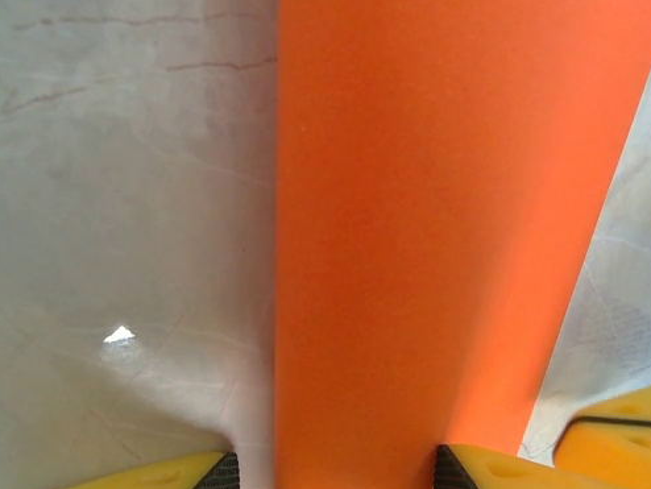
The range from the camera to the point at (318, 458) is 3.6 inches.
The range from the camera to the point at (407, 301) is 3.3 inches.
The range from the camera to the point at (575, 204) is 4.2 inches.
The range from the camera to the point at (348, 114) is 2.7 inches.
The range from the camera to the point at (117, 464) is 3.0 inches.
